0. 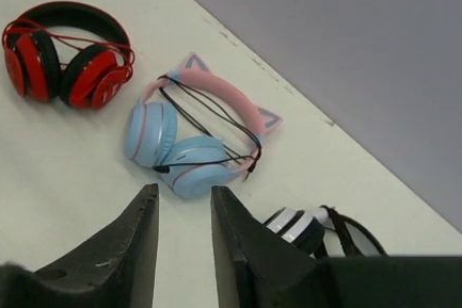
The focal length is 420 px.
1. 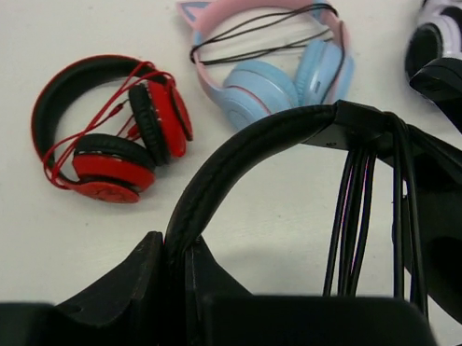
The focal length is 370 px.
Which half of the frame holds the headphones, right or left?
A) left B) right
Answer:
A
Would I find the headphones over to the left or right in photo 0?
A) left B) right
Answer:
A
